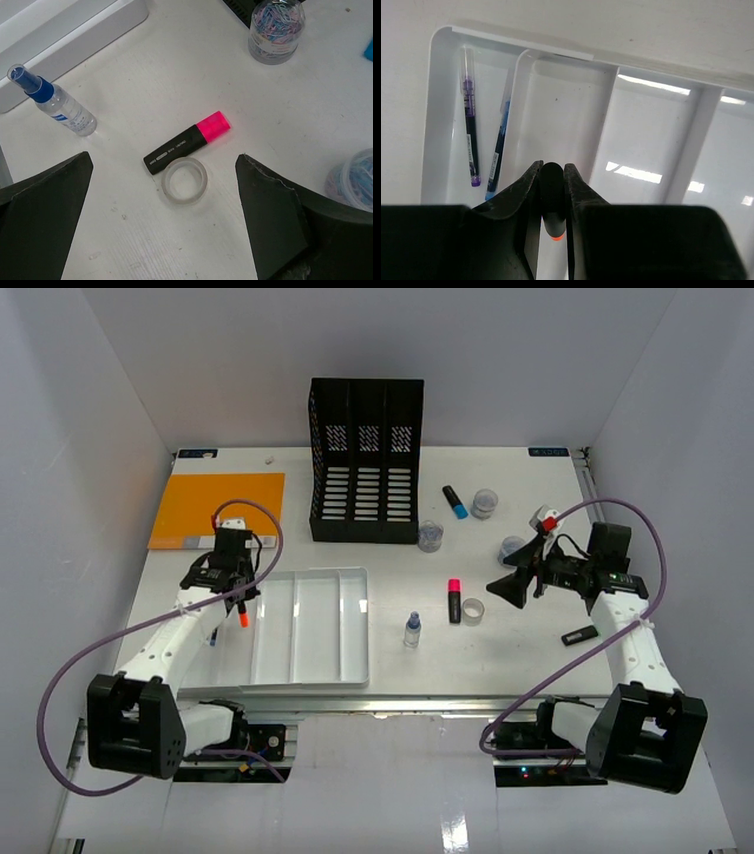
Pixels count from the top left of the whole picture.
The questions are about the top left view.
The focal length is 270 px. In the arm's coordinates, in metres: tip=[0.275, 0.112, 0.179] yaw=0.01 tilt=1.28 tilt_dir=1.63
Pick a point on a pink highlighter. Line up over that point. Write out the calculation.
Pink highlighter: pixel (188, 142)
Where the gripper would land: (191, 201)
Offset right in the image ≈ -0.002 m
Offset up in the image ≈ 0.064 m
Image right, in the arm's axes = (cos(yaw), sin(yaw)) = (cos(0.01), sin(0.01)) = (1.000, 0.010)
Image up, in the arm's axes = (-sin(yaw), cos(yaw)) = (-0.010, 1.000)
Move = offset right · image right + offset up · image up = -0.002 · (1.000, 0.010) + 0.064 · (-0.010, 1.000) = (-0.003, 0.064) m
Goal = tip + move = (0.275, 0.112) + (-0.003, 0.064) = (0.272, 0.176) m
Distance to move = √((-0.003)² + 0.064²) = 0.064 m
Already lined up (within 0.02 m)? 0.064 ≥ 0.02, so no
